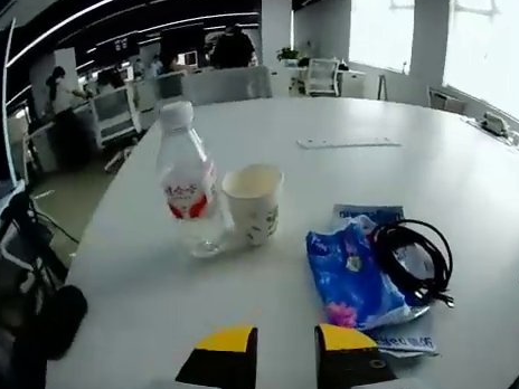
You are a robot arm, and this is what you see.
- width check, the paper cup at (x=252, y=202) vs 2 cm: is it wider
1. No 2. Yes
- 2.
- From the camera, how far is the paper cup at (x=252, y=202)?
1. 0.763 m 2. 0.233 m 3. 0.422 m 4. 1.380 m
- 2.
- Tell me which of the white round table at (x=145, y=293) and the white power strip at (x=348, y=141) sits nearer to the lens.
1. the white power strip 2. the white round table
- 2.
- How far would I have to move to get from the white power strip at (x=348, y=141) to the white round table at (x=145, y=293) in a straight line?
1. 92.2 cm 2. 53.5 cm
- 2.
